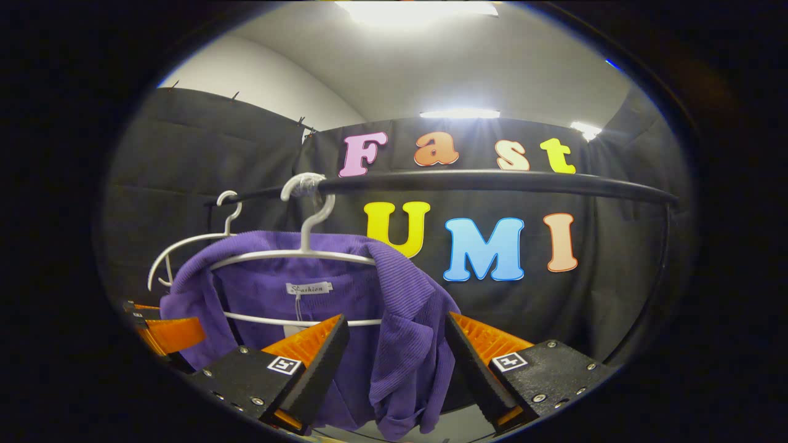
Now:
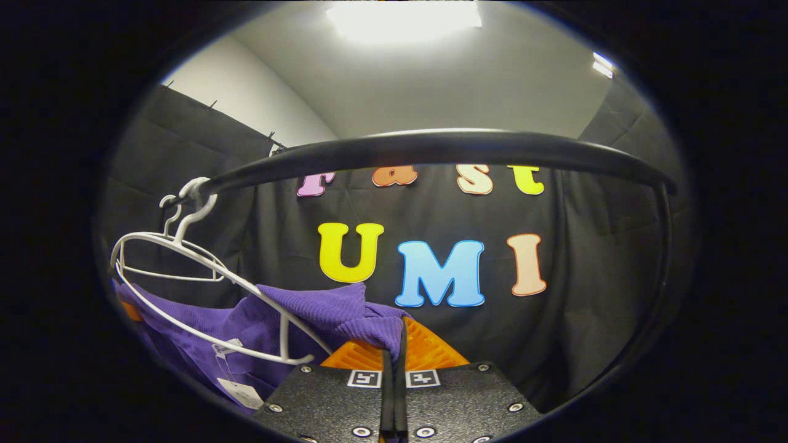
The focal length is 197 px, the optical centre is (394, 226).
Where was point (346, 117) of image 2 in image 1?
[369, 97]
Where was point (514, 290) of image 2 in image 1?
[550, 266]
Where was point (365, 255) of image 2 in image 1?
[412, 232]
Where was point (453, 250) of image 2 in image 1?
[496, 227]
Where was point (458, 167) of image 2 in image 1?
[497, 149]
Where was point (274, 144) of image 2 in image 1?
[306, 128]
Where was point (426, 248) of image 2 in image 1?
[472, 225]
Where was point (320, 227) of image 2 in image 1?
[366, 207]
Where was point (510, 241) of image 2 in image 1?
[546, 219]
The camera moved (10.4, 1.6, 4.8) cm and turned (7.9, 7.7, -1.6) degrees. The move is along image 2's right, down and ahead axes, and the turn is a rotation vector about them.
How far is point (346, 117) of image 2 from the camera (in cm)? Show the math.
In image 1: (369, 97)
Lens distortion: too large to triangulate
Estimated depth ≈ 280.7 cm
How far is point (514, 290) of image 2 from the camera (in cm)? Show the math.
In image 1: (550, 266)
Lens distortion: too large to triangulate
Estimated depth ≈ 73.5 cm
